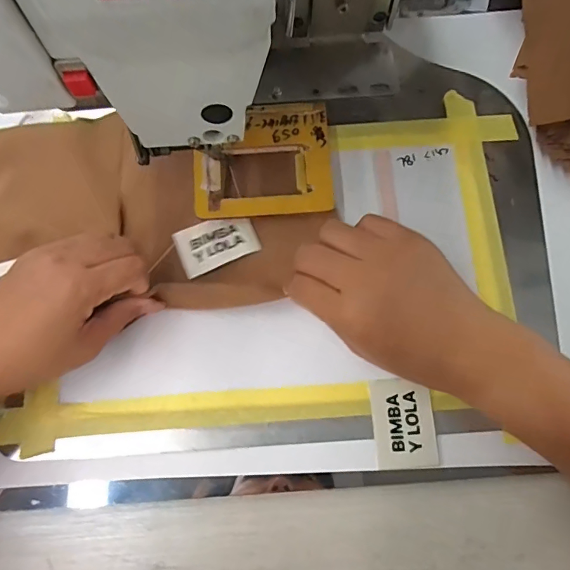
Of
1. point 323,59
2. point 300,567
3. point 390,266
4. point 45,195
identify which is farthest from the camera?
point 323,59

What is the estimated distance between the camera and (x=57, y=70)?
22.0cm

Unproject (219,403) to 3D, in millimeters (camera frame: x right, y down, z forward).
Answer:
(-47, 86, 319)

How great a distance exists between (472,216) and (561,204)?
0.069 m

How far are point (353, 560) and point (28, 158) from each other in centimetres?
39.1

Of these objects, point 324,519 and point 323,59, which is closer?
point 324,519

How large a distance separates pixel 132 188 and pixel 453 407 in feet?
0.970

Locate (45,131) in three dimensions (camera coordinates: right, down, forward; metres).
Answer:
(-0.197, -0.126, 0.364)

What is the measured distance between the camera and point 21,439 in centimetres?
30.7

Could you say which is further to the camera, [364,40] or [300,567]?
[364,40]

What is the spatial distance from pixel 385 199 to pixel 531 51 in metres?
0.151

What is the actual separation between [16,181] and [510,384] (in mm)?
383

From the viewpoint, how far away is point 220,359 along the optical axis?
0.327 m

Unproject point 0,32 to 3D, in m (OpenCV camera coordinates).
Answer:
(-0.128, -0.113, 0.199)

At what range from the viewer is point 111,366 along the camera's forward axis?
0.321 m

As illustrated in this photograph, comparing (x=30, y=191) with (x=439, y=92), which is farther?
(x=439, y=92)

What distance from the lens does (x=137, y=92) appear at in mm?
238

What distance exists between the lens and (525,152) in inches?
14.85

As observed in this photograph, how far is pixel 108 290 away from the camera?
0.901 ft

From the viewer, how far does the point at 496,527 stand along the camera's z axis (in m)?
0.306

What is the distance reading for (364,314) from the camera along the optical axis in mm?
247

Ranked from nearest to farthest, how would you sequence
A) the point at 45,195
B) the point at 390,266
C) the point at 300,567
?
the point at 390,266
the point at 300,567
the point at 45,195

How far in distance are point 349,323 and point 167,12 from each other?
0.170 metres
